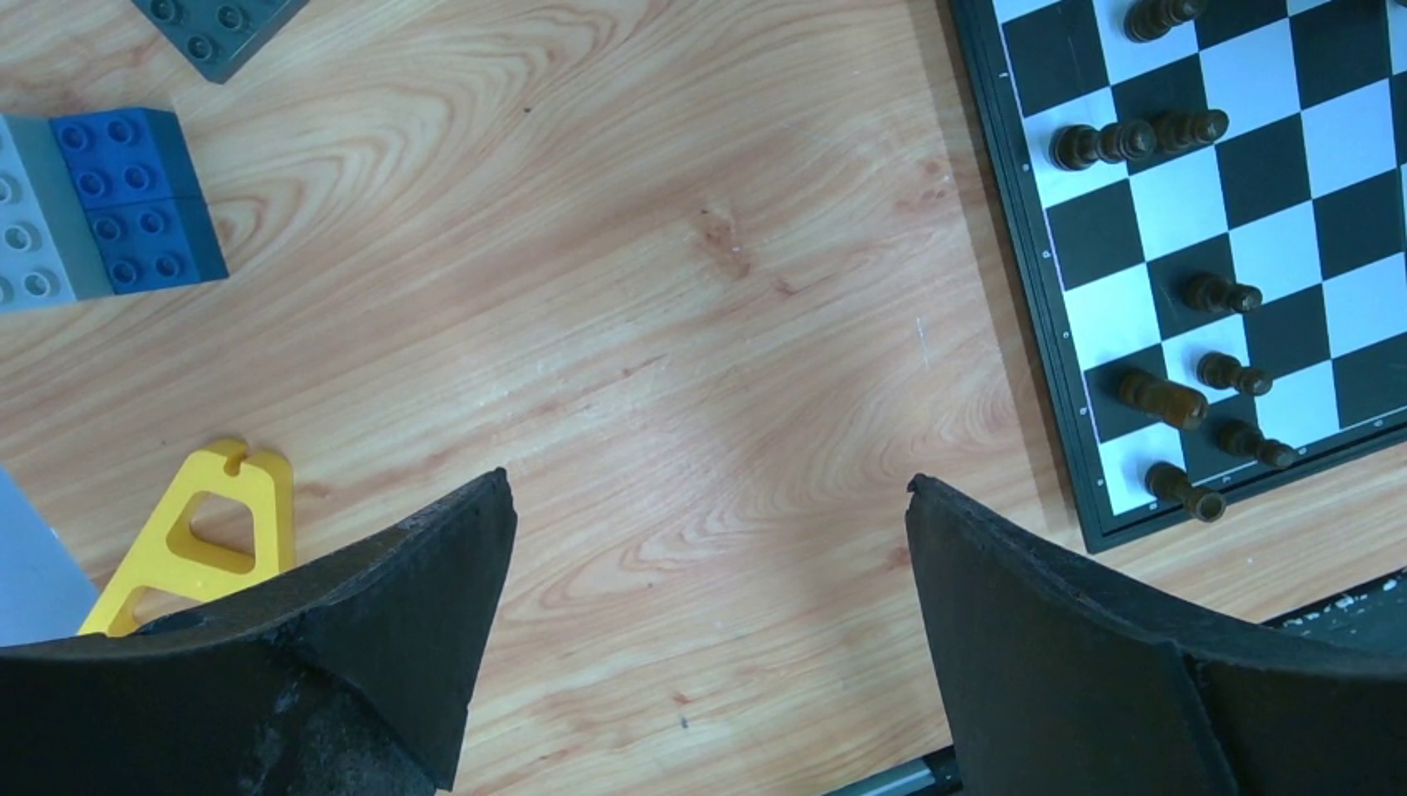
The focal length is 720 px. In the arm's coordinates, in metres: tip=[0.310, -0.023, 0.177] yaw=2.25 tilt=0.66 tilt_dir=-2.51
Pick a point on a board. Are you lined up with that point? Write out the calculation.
Board: at (1313, 166)
Spot straight below the gripper: (697, 357)
Gap right in the image ≈ 0.247 m
Gap up in the image ≈ 0.082 m
Image right, in the arm's axes = (cos(yaw), sin(yaw)) = (cos(2.25), sin(2.25)) = (-0.628, 0.778)
Image up, in the arm's axes = (-sin(yaw), cos(yaw)) = (-0.778, -0.628)
Move = gap right × image right + gap up × image up = 0.247 × (-0.628, 0.778) + 0.082 × (-0.778, -0.628) = (-0.219, 0.141) m
New position = tip + move = (0.310, -0.023) + (-0.219, 0.141) = (0.091, 0.118) m
Distance to move = √((-0.219)² + 0.141²) = 0.260 m
Lined up (within 0.02 m)? 0.260 ≥ 0.02, so no
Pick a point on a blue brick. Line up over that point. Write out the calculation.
Blue brick: at (131, 199)
Spot straight below the gripper: (697, 357)
Gap right in the image ≈ -0.211 m
Gap up in the image ≈ 0.062 m
Image right, in the arm's axes = (cos(yaw), sin(yaw)) = (cos(2.25), sin(2.25)) = (-0.628, 0.778)
Image up, in the arm's axes = (-sin(yaw), cos(yaw)) = (-0.778, -0.628)
Move = gap right × image right + gap up × image up = -0.211 × (-0.628, 0.778) + 0.062 × (-0.778, -0.628) = (0.084, -0.203) m
New position = tip + move = (0.310, -0.023) + (0.084, -0.203) = (0.394, -0.226) m
Distance to move = √(0.084² + (-0.203)²) = 0.220 m
Lined up before moving (within 0.02 m)? 0.220 ≥ 0.02, so no
